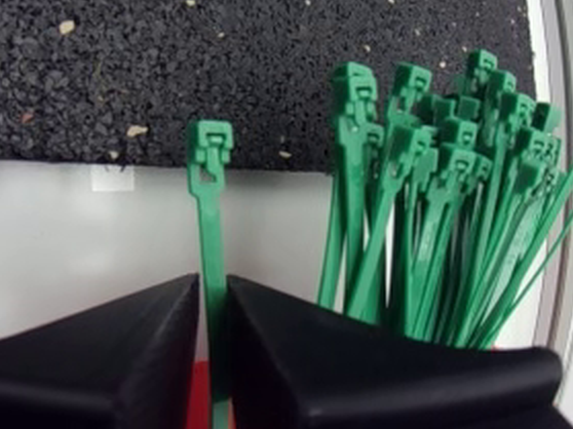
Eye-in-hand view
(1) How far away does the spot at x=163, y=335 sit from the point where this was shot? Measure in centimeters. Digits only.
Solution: 6.4
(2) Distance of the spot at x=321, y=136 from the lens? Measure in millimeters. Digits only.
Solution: 179
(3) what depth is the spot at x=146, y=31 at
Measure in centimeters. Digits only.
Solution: 13.1
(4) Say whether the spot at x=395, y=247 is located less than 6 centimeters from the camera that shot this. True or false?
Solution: False
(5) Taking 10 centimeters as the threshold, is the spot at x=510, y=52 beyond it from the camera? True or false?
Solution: True
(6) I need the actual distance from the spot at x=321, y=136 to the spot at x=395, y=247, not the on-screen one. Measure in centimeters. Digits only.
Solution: 7.9
